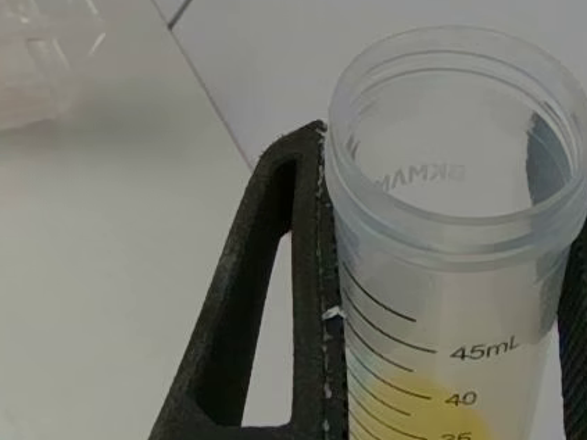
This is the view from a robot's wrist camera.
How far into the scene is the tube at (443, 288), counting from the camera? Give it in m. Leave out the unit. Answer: 0.105
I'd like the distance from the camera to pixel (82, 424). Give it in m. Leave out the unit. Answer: 0.392
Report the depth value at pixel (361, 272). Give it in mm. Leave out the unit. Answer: 110
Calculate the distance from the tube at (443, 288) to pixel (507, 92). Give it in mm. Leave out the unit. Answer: 30
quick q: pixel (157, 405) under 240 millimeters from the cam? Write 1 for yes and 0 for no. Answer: 0
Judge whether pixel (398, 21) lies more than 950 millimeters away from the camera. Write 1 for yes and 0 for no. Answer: 0
